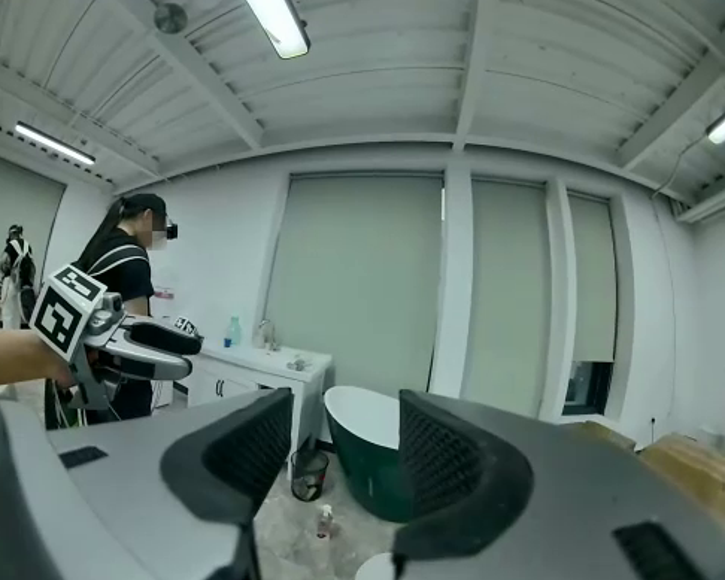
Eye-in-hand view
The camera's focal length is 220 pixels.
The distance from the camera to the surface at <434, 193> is 1.9 m.
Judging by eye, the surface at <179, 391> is 1.9 m from the camera.
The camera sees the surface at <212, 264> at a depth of 2.0 m.
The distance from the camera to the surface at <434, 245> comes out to 1.9 m.
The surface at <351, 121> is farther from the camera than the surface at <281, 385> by 0.4 m.
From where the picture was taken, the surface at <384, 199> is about 2.0 m away.
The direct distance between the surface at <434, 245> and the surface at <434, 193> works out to 0.5 m.
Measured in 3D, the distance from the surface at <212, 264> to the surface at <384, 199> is 1.8 m.
